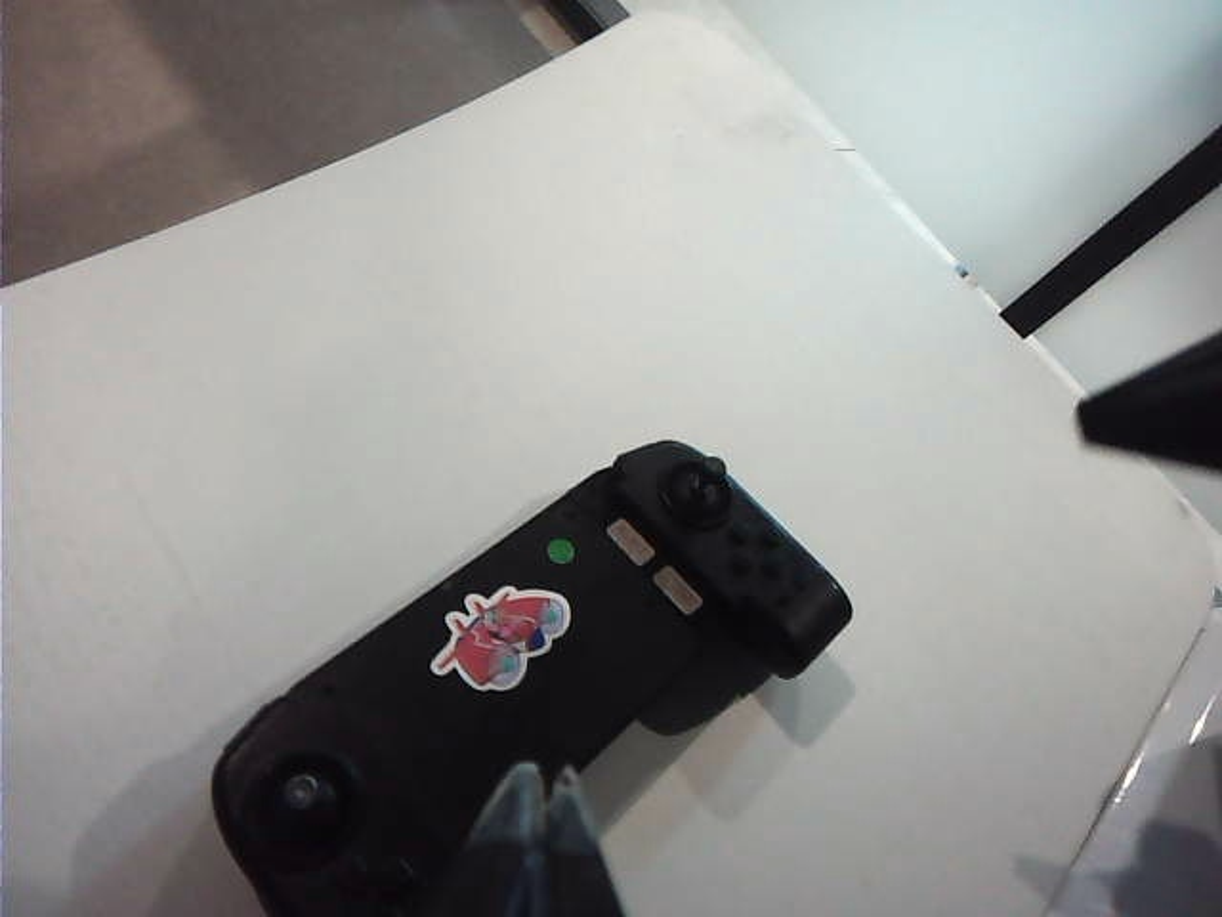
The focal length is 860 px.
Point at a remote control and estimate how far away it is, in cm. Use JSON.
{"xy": [652, 597], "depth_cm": 31.1}
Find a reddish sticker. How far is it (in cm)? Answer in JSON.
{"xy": [506, 629], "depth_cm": 28.8}
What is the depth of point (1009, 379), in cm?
48.8
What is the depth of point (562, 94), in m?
0.466
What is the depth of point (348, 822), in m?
0.235
